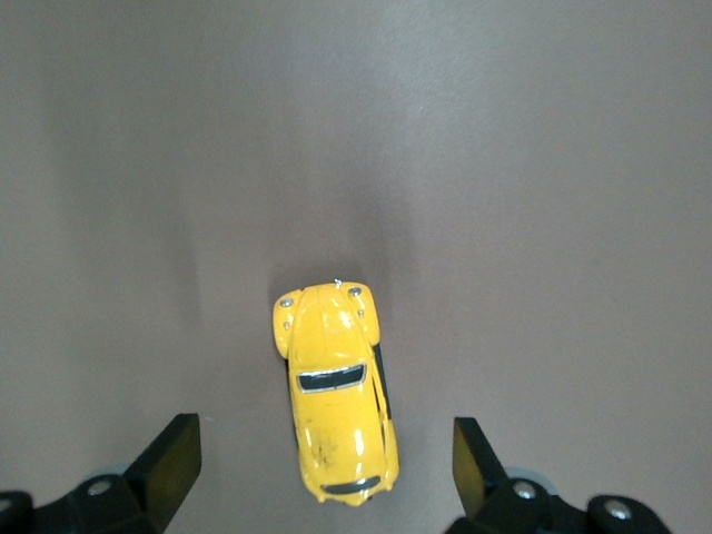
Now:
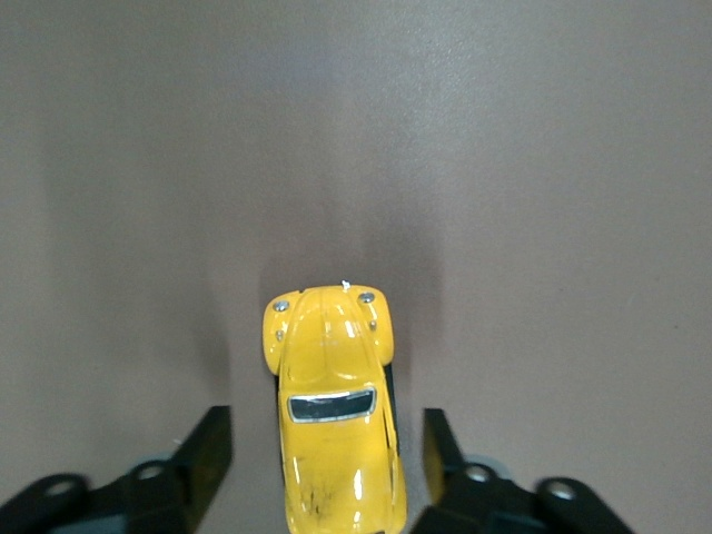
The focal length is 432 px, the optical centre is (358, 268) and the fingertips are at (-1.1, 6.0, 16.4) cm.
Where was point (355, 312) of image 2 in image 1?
[346, 304]
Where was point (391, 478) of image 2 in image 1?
[382, 435]
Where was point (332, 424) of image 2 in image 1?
[332, 392]
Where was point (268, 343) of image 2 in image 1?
[278, 333]
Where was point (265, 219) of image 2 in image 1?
[263, 227]
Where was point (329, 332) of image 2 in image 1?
[327, 321]
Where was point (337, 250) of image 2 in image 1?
[327, 251]
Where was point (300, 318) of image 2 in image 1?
[303, 311]
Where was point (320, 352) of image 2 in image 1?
[320, 337]
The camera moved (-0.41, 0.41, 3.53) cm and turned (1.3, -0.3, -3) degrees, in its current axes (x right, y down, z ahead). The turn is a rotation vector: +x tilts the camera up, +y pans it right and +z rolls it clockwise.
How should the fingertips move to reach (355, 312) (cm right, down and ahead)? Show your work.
Same point in image 1: (346, 304)
Lens distortion: small
Corrected for the turn = (346, 304) rotated by (-1.3, 0.3, 3) degrees = (346, 313)
Shift in x = 346 - 355 = -9 px, too small to triangulate
Depth ≈ 15.1 cm
Right of the camera = (x - centre x) × depth / focal length = (355 - 358) × 15.1 / 432 = -0.1 cm
Down from the camera = (y - centre y) × depth / focal length = (312 - 268) × 15.1 / 432 = 1.5 cm
Offset = (right, down, depth) - fingertips = (-0.1, 1.5, 15.1) - (-1.1, 6.0, 16.4) = (1.0, -4.5, -1.3) cm
Would closing now pinch that exact spot? no
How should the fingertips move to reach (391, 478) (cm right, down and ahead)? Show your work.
Same point in image 1: (382, 435)
Lens distortion: small
Corrected for the turn = (382, 435) rotated by (-1.3, 0.3, 3) degrees = (375, 448)
Shift in y = 448 - 478 = -30 px
Pixels from centre = 448 - 268 = 180 px
Depth = (focal length × move down - pixels from centre × move ahead) / shift = (432 × 0.41 - 180 × 3.53) / (-30) = (177.12 - 635.4) / (-30) = -458.28 / (-30) = 15.3 cm
Right of the camera = (x - centre x) × depth / focal length = (391 - 358) × 15.3 / 432 = 1.2 cm
Down from the camera = (y - centre y) × depth / focal length = (478 - 268) × 15.3 / 432 = 7.4 cm
Offset = (right, down, depth) - fingertips = (1.2, 7.4, 15.3) - (-1.1, 6.0, 16.4) = (2.3, 1.4, -1.1) cm
Would closing now pinch that exact spot? maybe
